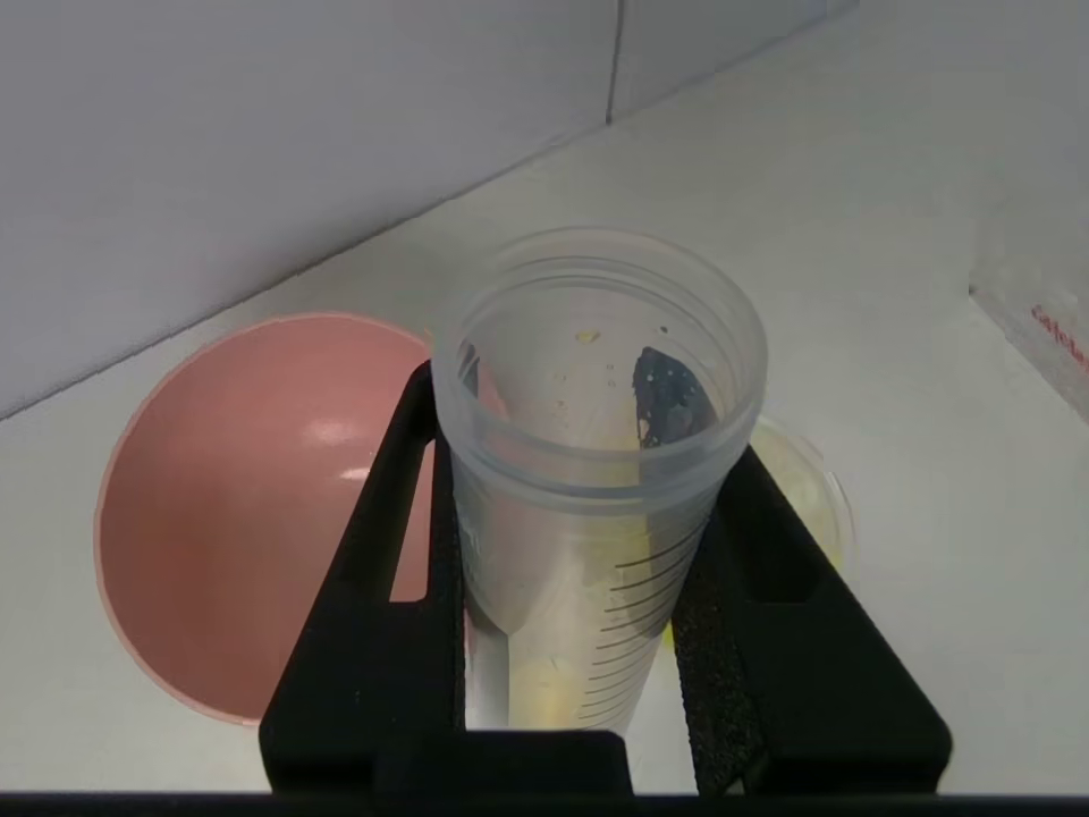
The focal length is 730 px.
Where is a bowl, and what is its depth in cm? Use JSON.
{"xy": [242, 457], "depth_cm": 31.5}
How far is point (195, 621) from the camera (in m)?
0.280
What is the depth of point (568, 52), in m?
0.339
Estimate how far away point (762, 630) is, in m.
0.074
